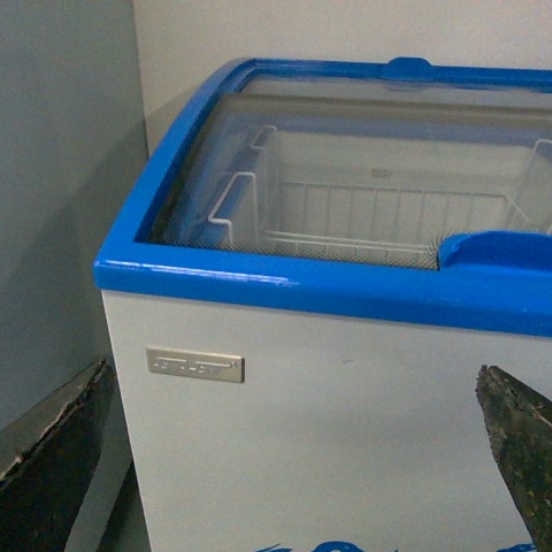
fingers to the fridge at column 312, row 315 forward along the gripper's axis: 160 millimeters
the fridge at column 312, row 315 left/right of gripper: right
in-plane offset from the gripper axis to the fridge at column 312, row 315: right: 28 millimeters / down: 91 millimeters
